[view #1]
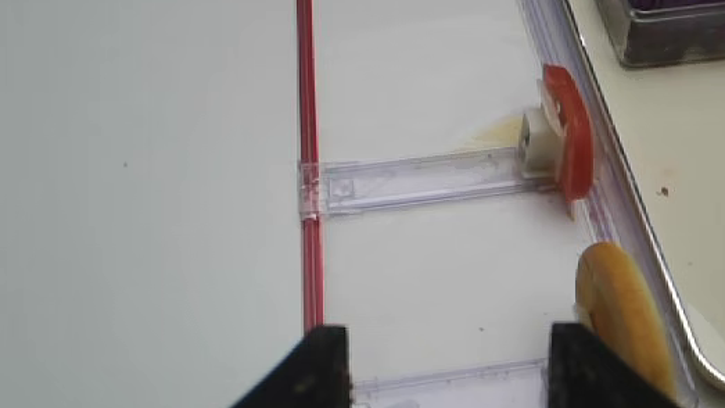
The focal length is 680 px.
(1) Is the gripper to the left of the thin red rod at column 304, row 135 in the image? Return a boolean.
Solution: false
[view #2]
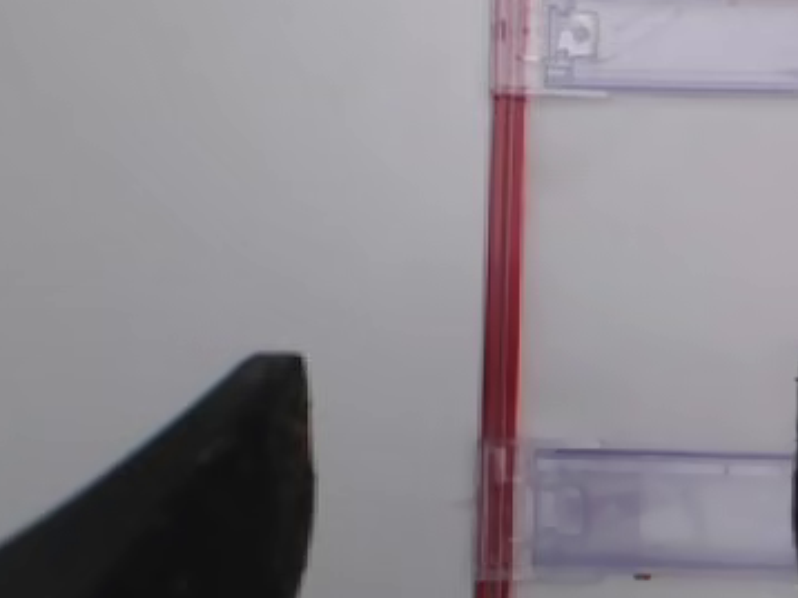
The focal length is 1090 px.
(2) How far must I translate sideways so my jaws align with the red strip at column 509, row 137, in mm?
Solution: 10 mm left
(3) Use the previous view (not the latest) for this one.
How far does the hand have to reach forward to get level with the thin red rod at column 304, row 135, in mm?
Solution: roughly 320 mm
